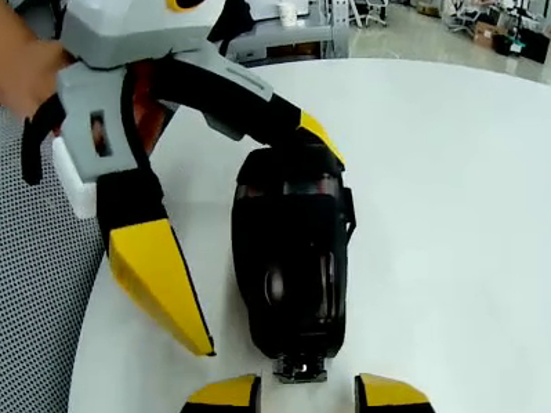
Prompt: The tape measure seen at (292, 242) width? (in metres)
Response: 0.05 metres or so.

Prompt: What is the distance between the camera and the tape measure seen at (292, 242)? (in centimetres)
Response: The camera is 11 centimetres from the tape measure seen at (292, 242).

